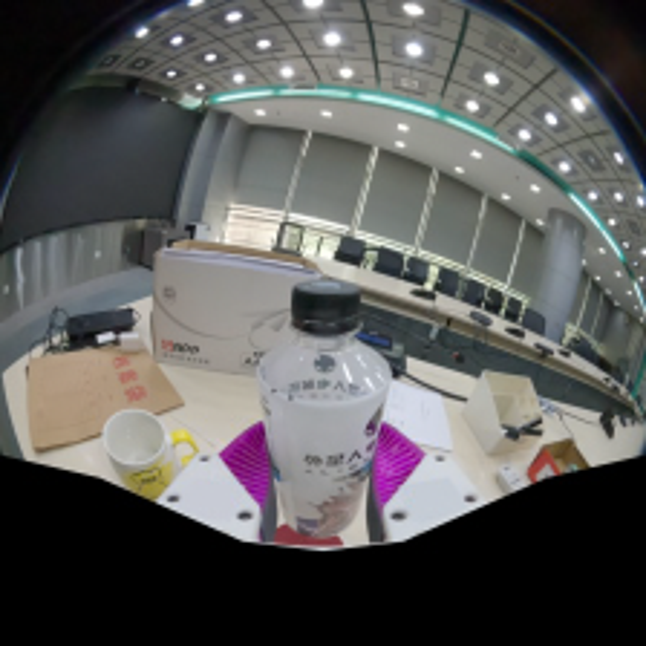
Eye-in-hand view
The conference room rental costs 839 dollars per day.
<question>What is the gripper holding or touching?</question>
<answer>a bottle with a black cap</answer>
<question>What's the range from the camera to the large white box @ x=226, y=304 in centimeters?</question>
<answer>I'd estimate 41 cm.</answer>
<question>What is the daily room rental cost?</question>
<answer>839 dollars</answer>
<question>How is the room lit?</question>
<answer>The room is brightly lit by many ceiling lights.</answer>
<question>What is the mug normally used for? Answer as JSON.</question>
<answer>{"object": "mug", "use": "holding drinks"}</answer>
